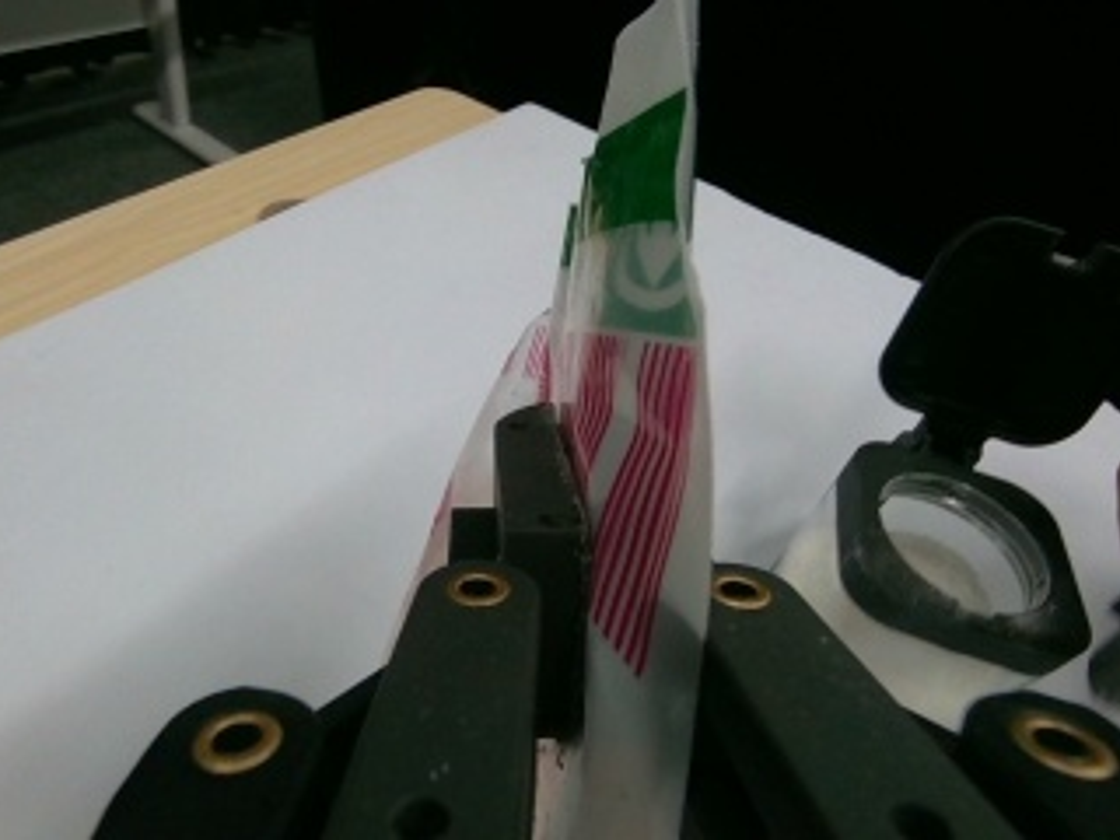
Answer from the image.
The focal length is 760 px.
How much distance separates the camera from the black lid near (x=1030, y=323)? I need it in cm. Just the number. 25.7
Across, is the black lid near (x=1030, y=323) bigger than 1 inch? Yes
